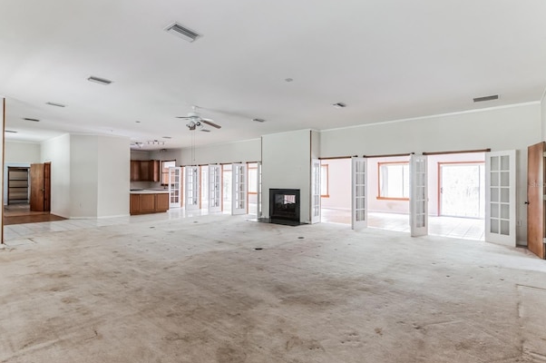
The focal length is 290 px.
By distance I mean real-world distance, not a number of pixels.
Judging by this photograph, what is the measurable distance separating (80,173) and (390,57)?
1032 centimetres

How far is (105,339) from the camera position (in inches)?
95.0

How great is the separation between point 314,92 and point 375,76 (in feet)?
3.74

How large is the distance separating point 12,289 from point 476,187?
13.7 m

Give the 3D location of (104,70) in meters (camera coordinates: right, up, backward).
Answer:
(-2.49, 1.64, -4.27)

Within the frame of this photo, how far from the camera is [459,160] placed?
11094 mm

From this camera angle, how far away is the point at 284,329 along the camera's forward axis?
102 inches

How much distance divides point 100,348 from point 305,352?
163 centimetres

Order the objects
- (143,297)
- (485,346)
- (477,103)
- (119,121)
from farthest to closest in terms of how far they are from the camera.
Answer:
(119,121)
(477,103)
(143,297)
(485,346)

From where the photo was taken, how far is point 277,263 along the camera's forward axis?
473cm

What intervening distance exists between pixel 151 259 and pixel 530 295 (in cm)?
535

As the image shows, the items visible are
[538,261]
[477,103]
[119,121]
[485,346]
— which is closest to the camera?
[485,346]

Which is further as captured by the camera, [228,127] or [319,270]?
[228,127]

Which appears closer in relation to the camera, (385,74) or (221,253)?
(385,74)

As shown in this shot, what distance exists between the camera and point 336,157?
29.5 feet

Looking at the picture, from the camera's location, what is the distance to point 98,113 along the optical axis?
23.2ft

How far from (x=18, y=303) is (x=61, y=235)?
449 centimetres

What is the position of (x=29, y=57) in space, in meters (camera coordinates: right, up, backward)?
(-3.26, 1.66, -3.86)

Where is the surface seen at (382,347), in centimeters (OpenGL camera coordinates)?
(89, -135, -233)

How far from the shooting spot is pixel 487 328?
2.64 meters

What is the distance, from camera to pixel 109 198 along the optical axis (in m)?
10.3

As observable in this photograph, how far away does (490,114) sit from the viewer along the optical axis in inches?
254

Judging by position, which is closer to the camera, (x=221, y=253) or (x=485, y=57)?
(x=485, y=57)
